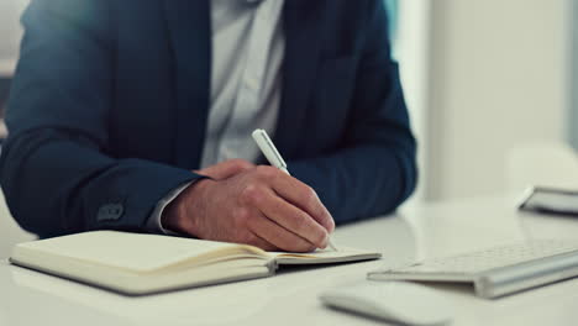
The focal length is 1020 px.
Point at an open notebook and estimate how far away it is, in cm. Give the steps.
Pixel: (158, 261)
Edge pixels: (10, 257), (377, 257)
Span in the image = 377 - 10 = 367 px
Real span ≈ 24.8 cm
Depth = focal length · real span / span in the image = 1020 · 24.8 / 367 = 68.9 cm
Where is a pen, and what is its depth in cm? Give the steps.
Pixel: (276, 158)
Edge pixels: (256, 130), (336, 250)
Span in the image = √((336 - 256)² + (250 - 130)²) = 144 px
Real span ≈ 11.4 cm
Depth = focal length · real span / span in the image = 1020 · 11.4 / 144 = 80.8 cm
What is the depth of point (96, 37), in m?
1.03
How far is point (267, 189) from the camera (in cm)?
76.8
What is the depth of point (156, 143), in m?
1.07
